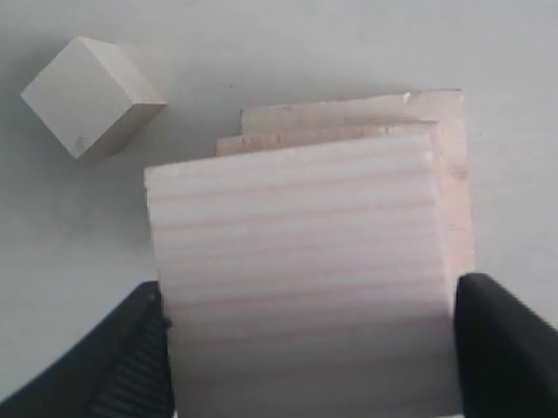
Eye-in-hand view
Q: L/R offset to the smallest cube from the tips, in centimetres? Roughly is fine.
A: The lateral move that lines the hand up with the smallest cube is 10 cm left.
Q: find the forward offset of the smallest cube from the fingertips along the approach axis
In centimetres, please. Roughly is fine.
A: The approach-axis offset between the TCP and the smallest cube is 17 cm.
